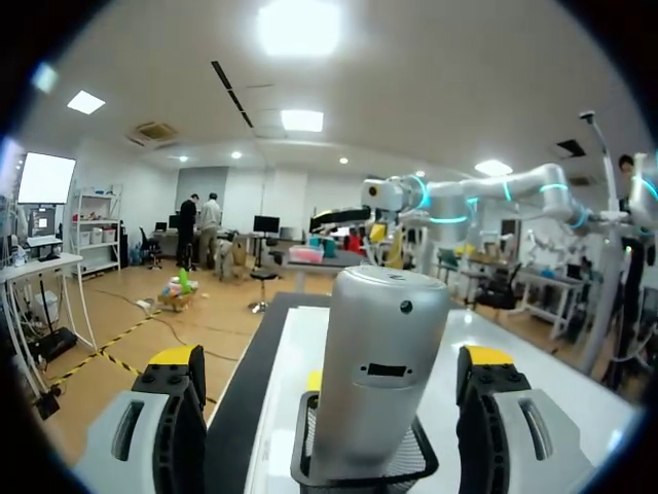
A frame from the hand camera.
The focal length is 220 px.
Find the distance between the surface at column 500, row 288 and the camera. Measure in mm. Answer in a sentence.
From the lens, the surface at column 500, row 288 is about 2014 mm away.
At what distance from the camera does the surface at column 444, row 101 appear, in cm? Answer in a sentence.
The surface at column 444, row 101 has a depth from the camera of 181 cm.
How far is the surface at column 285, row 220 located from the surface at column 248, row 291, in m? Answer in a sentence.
From the surface at column 285, row 220 to the surface at column 248, row 291 it is 2.43 m.
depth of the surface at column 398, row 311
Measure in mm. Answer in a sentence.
The range from the camera to the surface at column 398, row 311 is 64 mm.
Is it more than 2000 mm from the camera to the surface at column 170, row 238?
Yes.
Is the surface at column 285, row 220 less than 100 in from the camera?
No.
